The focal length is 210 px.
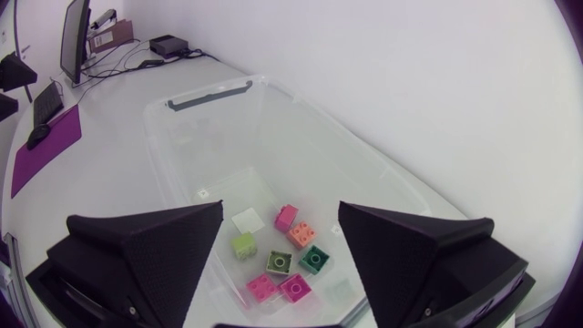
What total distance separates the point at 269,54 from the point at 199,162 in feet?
1.431

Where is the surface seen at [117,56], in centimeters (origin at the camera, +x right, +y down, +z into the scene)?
(-88.3, -52.1, 74.9)

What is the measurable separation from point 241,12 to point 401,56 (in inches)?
20.00

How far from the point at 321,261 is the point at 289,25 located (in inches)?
21.69

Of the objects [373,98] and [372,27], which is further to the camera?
[373,98]

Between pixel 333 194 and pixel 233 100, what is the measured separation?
0.183 m

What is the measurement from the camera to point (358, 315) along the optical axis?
0.104 m

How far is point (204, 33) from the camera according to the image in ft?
2.382

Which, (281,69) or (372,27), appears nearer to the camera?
(372,27)

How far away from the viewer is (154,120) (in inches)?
7.27

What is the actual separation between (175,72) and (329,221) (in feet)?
2.291

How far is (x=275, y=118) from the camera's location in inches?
11.69

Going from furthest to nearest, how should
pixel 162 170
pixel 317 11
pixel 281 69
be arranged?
pixel 281 69, pixel 317 11, pixel 162 170

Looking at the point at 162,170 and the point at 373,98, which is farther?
the point at 373,98

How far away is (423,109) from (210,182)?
463 millimetres

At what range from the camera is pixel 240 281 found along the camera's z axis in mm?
242

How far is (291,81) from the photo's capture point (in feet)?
1.921

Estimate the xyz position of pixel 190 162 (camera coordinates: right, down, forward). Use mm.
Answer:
(-139, 14, 291)

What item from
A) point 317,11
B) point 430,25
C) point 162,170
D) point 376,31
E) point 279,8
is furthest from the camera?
point 279,8

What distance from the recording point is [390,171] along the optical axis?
7.28 inches

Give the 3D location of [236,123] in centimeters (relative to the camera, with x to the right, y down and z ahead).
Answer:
(-7.0, -4.5, 30.3)

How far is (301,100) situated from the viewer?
0.830ft

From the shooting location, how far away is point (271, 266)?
0.249 m
